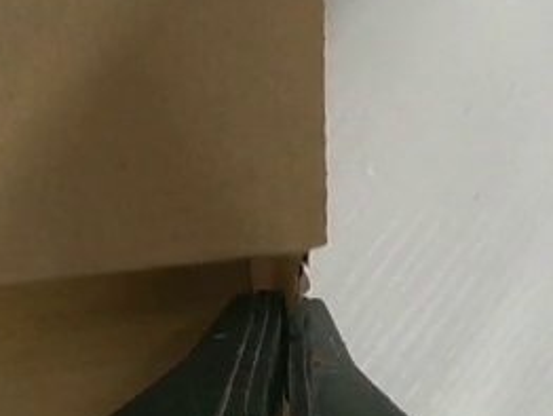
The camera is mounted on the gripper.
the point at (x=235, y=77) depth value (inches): 4.6
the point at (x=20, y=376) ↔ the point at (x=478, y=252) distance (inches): 4.4
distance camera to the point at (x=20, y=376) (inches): 6.6
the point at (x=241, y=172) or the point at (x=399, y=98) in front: point at (x=241, y=172)
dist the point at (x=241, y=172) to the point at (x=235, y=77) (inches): 0.5
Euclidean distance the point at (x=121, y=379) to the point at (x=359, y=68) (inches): 3.3
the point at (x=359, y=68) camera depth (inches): 7.3
